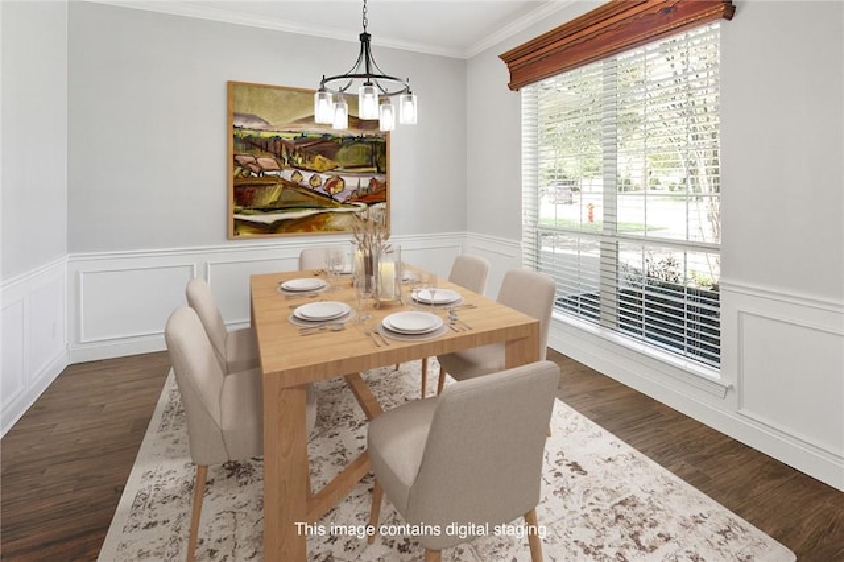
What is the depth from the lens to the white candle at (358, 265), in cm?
218.0
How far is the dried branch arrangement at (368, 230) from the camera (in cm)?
216.2
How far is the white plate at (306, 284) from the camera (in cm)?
242.0
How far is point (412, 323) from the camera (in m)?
1.76
